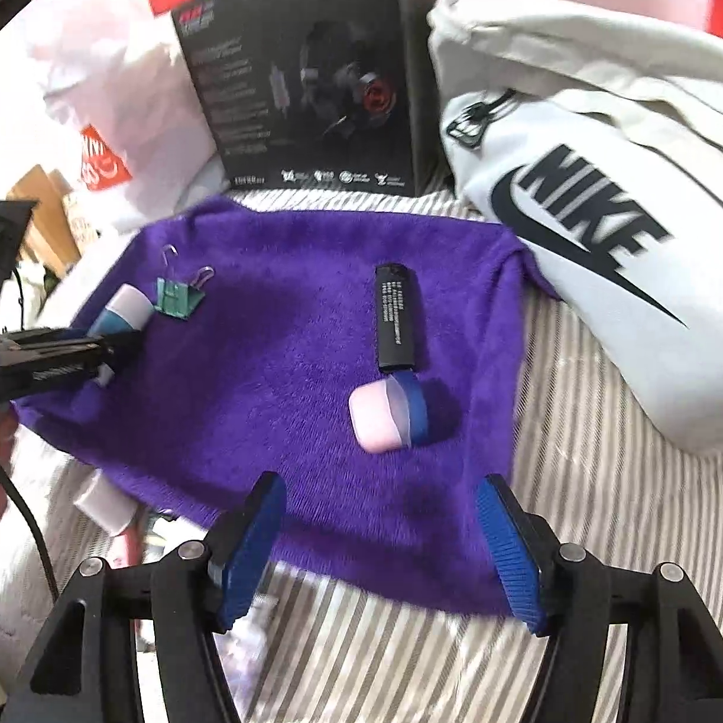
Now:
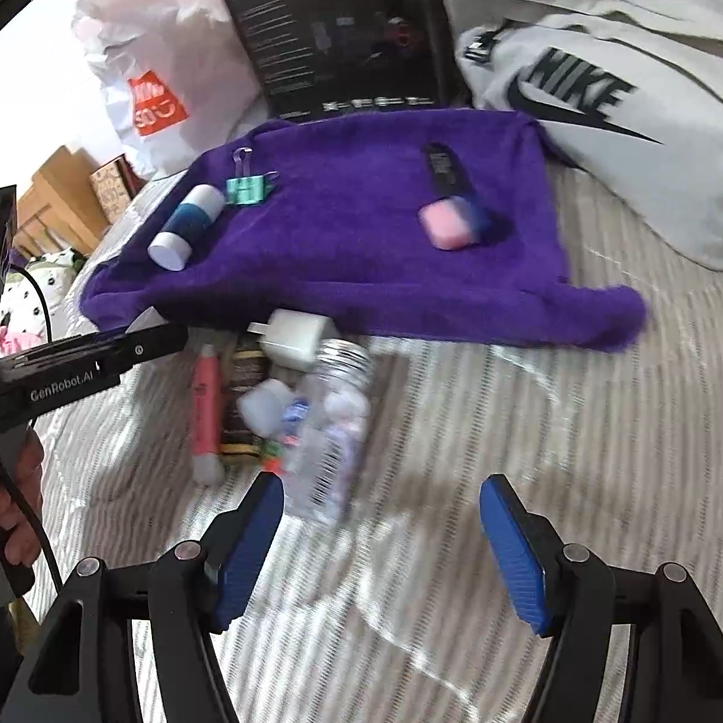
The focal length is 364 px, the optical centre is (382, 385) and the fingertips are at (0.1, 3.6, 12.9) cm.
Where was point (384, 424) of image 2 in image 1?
[285, 648]
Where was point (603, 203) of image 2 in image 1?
[589, 365]
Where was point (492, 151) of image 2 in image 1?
[461, 285]
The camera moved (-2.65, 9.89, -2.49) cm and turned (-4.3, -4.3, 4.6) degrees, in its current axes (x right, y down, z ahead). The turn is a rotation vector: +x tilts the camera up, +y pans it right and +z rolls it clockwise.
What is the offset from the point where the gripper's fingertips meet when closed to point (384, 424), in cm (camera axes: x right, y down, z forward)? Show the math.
In image 1: (285, 648)
Lens distortion: too large to triangulate
Depth ≈ 17.3 cm
Right of the camera = (x - centre x) * depth / focal length = (384 - 382) * 17.3 / 364 = 0.1 cm
Down from the camera = (y - centre y) * depth / focal length = (424 - 385) * 17.3 / 364 = 1.9 cm
Offset = (right, down, depth) - fingertips = (0.1, 1.9, 17.3) - (0.1, 3.6, 12.9) = (0.0, -1.7, 4.4) cm
Between the fingers? no
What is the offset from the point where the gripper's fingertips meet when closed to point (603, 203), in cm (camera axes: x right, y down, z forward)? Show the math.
In image 1: (589, 365)
Lens distortion: too large to triangulate
Depth ≈ 20.8 cm
Right of the camera ≈ 16.4 cm
Down from the camera ≈ -13.5 cm
Offset = (right, down, depth) - fingertips = (16.4, -13.5, 20.8) - (0.1, 3.6, 12.9) = (16.3, -17.1, 7.9) cm
Between the fingers? no
